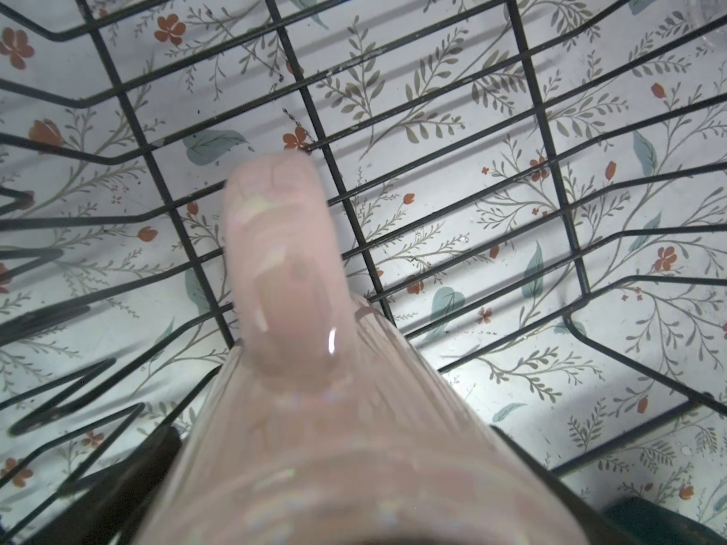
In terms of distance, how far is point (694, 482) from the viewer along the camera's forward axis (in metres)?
0.251

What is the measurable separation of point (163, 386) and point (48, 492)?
0.091m

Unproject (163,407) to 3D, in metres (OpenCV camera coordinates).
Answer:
(-0.117, 0.074, 0.168)

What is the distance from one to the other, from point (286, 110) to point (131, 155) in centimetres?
8.3

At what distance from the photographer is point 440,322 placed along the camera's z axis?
0.637 feet

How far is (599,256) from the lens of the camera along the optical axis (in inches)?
8.27

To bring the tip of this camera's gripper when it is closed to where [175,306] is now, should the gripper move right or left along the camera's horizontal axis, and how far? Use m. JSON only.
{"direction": "left", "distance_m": 0.095}

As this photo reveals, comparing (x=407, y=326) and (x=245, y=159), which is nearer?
(x=245, y=159)

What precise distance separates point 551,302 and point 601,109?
0.365ft

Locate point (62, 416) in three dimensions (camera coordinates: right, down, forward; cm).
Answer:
(-17.2, 7.7, 15.7)

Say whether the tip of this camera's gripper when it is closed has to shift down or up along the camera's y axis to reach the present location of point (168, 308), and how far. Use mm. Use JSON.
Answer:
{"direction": "up", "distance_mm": 31}

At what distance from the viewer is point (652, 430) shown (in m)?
0.237

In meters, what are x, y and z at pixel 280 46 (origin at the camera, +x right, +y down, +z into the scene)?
(-0.044, -0.111, 0.156)

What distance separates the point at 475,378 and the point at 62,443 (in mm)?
250

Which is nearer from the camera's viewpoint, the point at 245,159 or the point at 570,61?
the point at 245,159

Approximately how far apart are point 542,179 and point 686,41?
111 millimetres

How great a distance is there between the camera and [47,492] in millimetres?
161

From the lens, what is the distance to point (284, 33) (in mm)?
155

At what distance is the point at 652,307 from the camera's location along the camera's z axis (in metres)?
0.223

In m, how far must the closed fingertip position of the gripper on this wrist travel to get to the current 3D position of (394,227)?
0.118

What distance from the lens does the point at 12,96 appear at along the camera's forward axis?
13.3 centimetres

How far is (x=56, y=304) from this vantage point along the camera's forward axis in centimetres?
14.9

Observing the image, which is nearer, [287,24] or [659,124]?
[287,24]

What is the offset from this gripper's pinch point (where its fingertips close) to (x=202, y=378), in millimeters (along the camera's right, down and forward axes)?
(-83, 7, 76)

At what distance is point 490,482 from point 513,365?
6.10 inches
